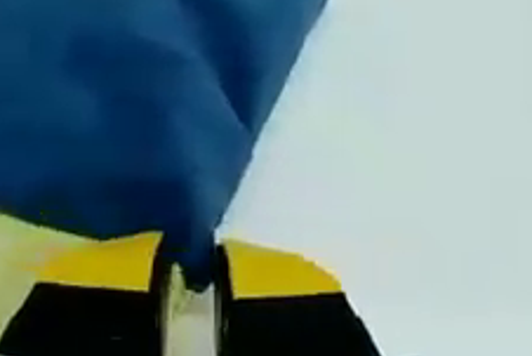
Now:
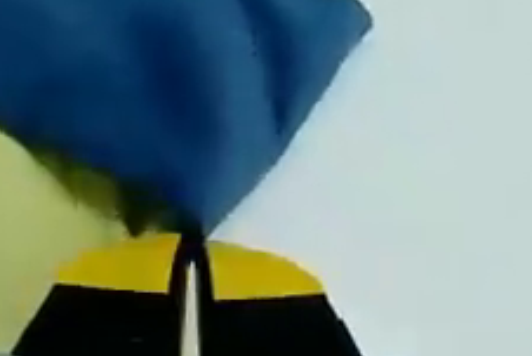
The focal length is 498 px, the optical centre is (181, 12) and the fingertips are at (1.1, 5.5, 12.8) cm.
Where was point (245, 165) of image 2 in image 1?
[219, 165]
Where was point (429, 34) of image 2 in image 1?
out of view
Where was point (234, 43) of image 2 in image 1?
[185, 42]
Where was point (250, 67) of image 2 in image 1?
[206, 62]
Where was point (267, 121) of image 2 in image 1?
[231, 113]
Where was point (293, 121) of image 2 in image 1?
[261, 105]
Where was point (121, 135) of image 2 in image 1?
[80, 168]
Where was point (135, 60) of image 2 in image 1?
[83, 85]
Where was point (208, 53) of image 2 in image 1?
[158, 59]
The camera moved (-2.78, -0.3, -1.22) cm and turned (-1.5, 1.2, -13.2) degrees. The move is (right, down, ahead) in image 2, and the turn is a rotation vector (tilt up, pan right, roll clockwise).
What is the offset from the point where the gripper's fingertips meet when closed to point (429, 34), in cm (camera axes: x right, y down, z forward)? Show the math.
In image 1: out of view, so can't triangulate
Depth by eye ≈ 25.5 cm
Right of the camera ≈ 13.9 cm
Down from the camera ≈ 1.2 cm
Offset = (right, down, depth) - fingertips = (13.9, 1.2, 25.5) - (1.1, 5.5, 12.8) = (12.8, -4.3, 12.7) cm
Is that point where the fingertips would close? no
